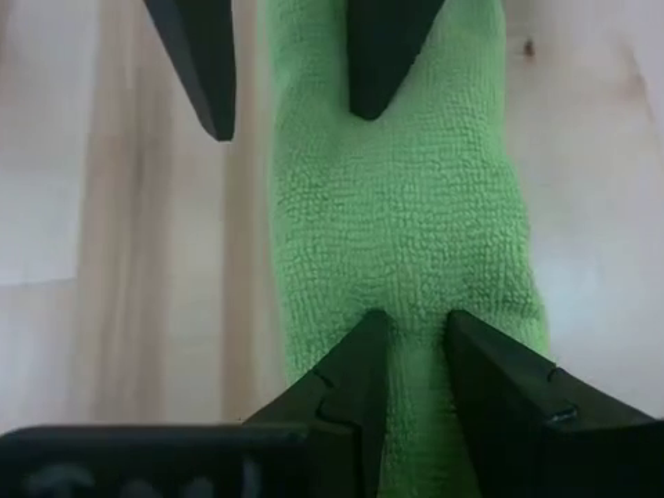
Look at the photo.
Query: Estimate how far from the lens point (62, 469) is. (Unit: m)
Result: roughly 0.037m
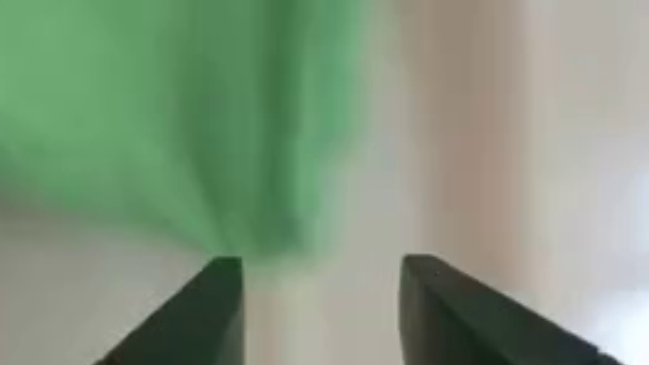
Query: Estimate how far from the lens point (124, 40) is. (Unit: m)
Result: roughly 0.145m
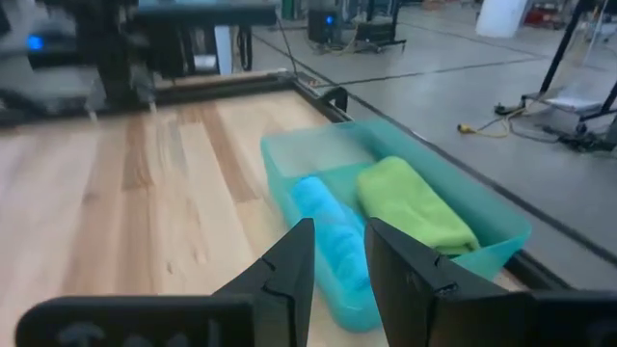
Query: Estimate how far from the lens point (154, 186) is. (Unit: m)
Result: roughly 0.424m
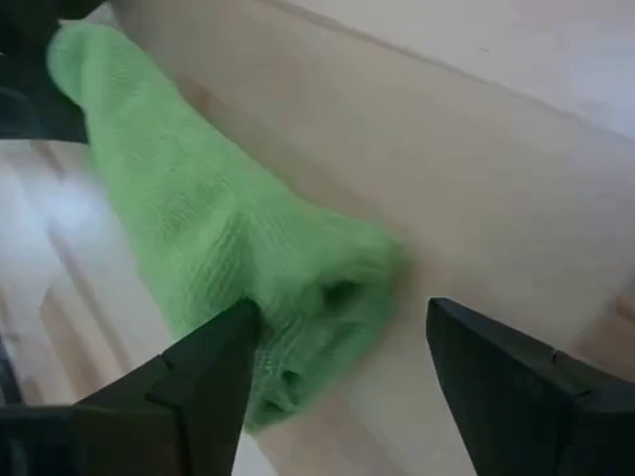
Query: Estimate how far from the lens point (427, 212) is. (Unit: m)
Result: roughly 0.118m
